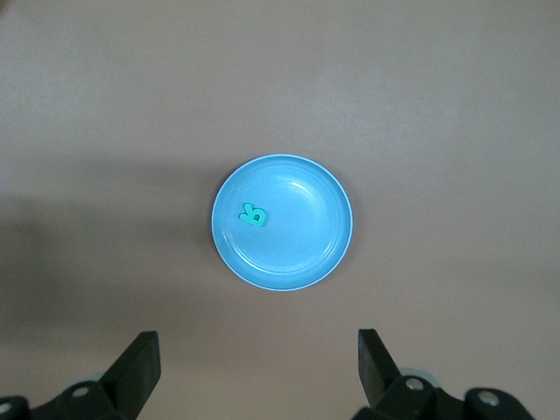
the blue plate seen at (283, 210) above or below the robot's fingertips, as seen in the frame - Above.
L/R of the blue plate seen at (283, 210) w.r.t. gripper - Right.
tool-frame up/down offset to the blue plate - Up by 2.3 cm.
